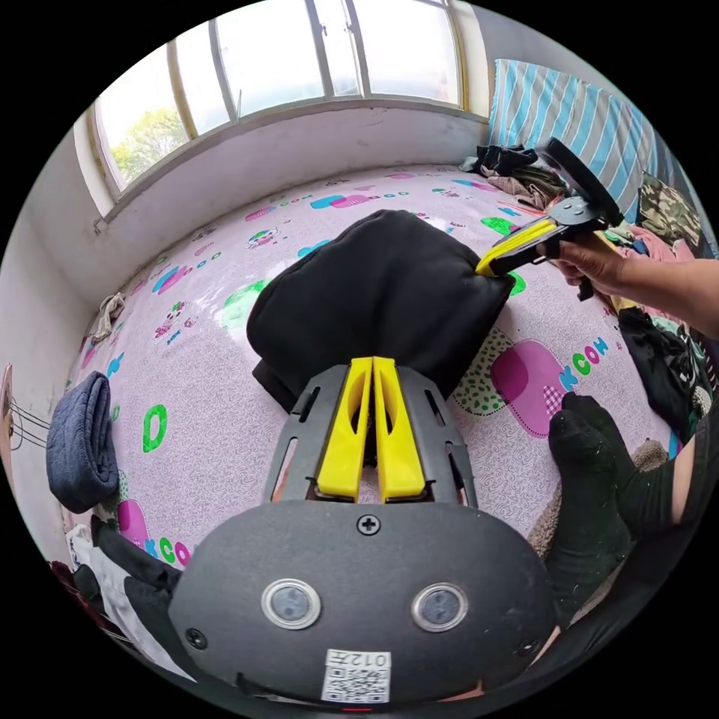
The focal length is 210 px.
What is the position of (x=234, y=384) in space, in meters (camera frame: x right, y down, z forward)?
(-0.214, 0.033, 0.316)

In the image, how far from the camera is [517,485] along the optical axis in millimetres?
194

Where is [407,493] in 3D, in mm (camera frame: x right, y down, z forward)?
(16, 43, 62)

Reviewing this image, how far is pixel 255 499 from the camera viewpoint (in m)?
0.221

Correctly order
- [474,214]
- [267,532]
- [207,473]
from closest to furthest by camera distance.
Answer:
[267,532] → [207,473] → [474,214]

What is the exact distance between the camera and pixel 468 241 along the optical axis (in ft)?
1.516

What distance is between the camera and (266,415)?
0.927 ft

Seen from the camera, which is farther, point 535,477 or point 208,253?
point 208,253

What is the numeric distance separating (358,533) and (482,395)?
27.4 centimetres

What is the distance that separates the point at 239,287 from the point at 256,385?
1.038ft

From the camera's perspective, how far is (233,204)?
94.0 cm

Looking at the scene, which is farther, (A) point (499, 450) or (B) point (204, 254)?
(B) point (204, 254)

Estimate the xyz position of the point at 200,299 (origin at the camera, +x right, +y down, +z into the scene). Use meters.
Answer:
(-0.456, -0.186, 0.477)

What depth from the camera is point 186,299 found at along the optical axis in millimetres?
495

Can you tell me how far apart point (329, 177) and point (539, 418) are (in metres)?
1.581

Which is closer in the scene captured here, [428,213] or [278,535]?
[278,535]

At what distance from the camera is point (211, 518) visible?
20.5 cm

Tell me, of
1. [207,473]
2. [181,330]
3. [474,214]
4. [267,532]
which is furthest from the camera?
[474,214]

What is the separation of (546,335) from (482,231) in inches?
15.81

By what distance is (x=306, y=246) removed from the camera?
52.1 centimetres

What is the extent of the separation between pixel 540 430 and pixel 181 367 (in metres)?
0.658

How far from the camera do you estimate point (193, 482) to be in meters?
0.231

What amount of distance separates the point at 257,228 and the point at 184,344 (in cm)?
59.4
